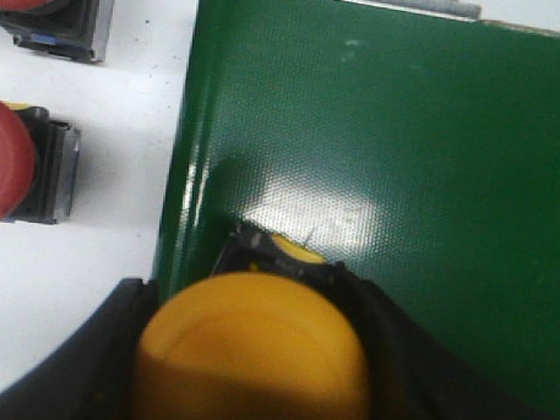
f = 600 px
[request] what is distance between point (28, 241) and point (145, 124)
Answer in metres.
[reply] 0.064 m.
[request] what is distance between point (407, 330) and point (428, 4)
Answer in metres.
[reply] 0.111 m.
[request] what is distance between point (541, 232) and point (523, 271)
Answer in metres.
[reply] 0.012 m.
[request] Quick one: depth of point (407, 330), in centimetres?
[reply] 9.4 cm.
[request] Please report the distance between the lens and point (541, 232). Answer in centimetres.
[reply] 17.7 cm.
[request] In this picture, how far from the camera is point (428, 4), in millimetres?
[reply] 171 mm.
